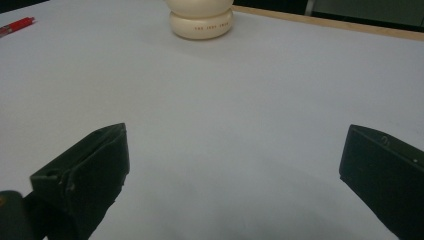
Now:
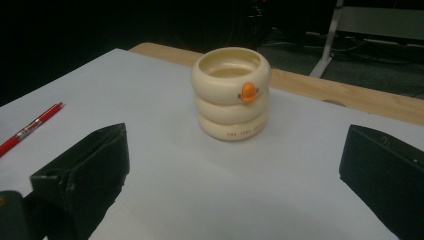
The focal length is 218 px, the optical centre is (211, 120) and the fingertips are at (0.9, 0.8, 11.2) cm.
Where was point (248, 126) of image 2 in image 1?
[214, 22]
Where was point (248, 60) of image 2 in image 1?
out of view
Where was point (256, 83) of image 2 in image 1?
out of view
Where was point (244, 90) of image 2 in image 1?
out of view
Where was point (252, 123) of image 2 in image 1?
[218, 19]
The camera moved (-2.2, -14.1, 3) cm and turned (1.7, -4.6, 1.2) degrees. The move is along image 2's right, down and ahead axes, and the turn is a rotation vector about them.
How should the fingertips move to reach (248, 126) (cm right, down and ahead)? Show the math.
Same point in image 1: (214, 22)
Lens distortion: small
Corrected for the turn = (214, 22) rotated by (-1.7, 4.6, -1.2) degrees = (229, 29)
Shift in y = 29 - 126 = -97 px
Pixels from centre = 29 - 120 = -91 px
Depth = (focal length · move down - pixels from centre · move ahead) / shift = (218 · (-14.1) - (-91) · 3) / (-97) = (-3073.8 - (-273)) / (-97) = -2800.8 / (-97) = 28.9 cm
Right of the camera = (x - centre x) · depth / focal length = (248 - 211) · 28.9 / 218 = 4.9 cm
Down from the camera = (y - centre y) · depth / focal length = (126 - 120) · 28.9 / 218 = 0.8 cm
From the fingertips = (right, down, depth) - fingertips = (4.9, 0.8, 28.9) - (0.9, 0.8, 11.2) = (4.0, 0.0, 17.7) cm
If I closed now, would that point be between the fingertips? no
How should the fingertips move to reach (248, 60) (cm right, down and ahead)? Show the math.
Same point in image 1: out of view, so can't triangulate
Depth by eye ≈ 29.6 cm
Right of the camera = (x - centre x) · depth / focal length = (248 - 211) · 29.6 / 218 = 5.0 cm
Down from the camera = (y - centre y) · depth / focal length = (60 - 120) · 29.6 / 218 = -8.1 cm
From the fingertips = (right, down, depth) - fingertips = (5.0, -8.1, 29.6) - (0.9, 0.8, 11.2) = (4.1, -8.9, 18.4) cm
If I closed now, would that point be between the fingertips? no
